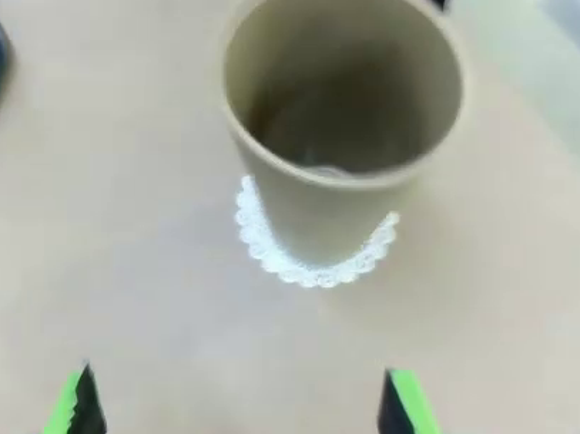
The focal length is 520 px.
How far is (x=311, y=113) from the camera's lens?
264mm

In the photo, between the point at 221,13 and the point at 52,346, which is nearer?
the point at 52,346

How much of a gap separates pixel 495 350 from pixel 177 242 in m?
0.208

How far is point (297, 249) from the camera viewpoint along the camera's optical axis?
0.277m

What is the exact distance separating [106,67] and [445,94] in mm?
266

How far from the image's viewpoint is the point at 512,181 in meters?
0.326

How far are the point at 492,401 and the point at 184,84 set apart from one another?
0.290m

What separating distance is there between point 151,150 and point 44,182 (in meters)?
0.079

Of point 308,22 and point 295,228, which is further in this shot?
point 295,228

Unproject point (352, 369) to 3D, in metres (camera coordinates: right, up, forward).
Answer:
(0.038, -0.088, 0.292)

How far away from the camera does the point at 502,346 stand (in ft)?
0.967

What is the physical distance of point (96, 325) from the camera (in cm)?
29.9

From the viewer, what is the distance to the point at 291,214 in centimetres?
20.6

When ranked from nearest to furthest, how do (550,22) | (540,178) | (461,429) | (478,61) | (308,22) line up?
(308,22)
(461,429)
(540,178)
(478,61)
(550,22)

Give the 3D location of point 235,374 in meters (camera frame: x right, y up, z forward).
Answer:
(-0.030, -0.092, 0.291)

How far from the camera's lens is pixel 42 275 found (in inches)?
12.12

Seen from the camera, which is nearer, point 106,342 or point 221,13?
point 106,342

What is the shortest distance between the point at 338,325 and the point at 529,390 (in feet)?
0.426

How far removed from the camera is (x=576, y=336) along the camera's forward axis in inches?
11.64

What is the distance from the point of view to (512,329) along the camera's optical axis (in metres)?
0.298

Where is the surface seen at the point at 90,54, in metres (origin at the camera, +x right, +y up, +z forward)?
(-0.148, 0.125, 0.359)

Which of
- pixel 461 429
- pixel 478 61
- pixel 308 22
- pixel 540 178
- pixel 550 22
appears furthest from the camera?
pixel 550 22

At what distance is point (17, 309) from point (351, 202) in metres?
0.245
